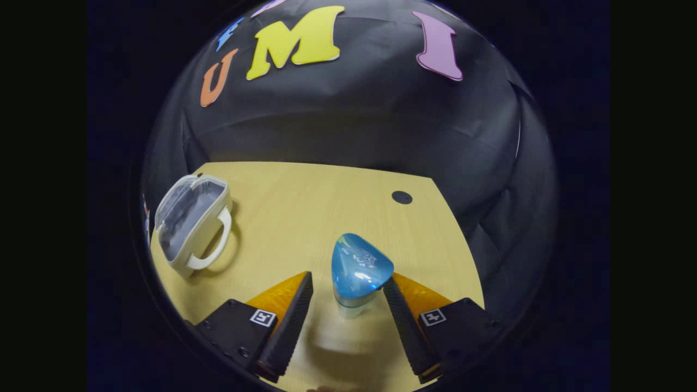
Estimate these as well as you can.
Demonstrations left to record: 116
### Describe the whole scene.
A gripper with black and orange fingers reaches over a light wooden table toward a container with a shiny blue top. A pale container with a handle sits at the left side of the table. Behind it hangs dark fabric with colorful letters on it.

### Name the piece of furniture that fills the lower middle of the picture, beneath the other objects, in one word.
Table

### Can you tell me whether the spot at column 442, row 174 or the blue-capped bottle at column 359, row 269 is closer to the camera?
The blue-capped bottle at column 359, row 269 is closer to the camera.

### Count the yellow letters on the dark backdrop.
One

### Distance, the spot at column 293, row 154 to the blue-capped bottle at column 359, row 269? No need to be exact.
Just about 60 cm.

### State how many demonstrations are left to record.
116 demonstrations

